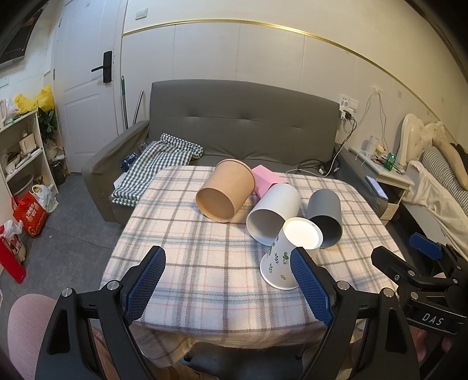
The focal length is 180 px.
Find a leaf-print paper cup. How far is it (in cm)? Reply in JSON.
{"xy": [298, 231], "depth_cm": 19.9}
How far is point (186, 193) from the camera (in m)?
0.38
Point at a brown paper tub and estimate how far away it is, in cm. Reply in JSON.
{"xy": [230, 185], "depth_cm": 28.3}
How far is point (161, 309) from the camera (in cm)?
17.9
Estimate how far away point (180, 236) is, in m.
0.28
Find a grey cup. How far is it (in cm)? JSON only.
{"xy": [324, 209], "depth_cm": 26.0}
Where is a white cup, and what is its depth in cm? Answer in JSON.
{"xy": [280, 203], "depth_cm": 26.1}
